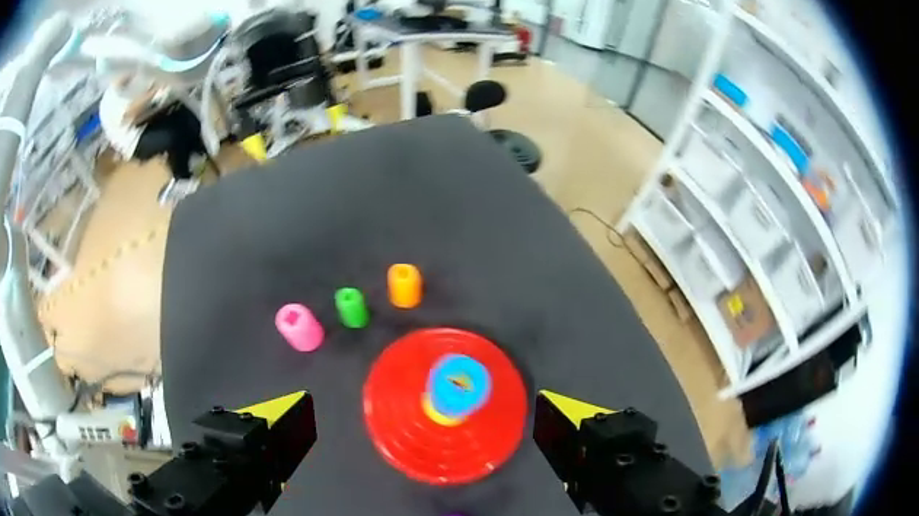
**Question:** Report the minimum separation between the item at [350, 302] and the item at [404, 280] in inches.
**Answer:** Approximately 1.3 inches.

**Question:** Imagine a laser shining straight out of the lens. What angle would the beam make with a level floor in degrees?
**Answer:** Approximately 53°.

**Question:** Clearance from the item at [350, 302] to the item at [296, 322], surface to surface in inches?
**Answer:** Approximately 0.9 inches.

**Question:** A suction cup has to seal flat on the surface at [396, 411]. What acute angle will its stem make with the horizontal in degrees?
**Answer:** Approximately 87°.

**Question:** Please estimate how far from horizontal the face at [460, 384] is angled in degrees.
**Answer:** Approximately 15°.

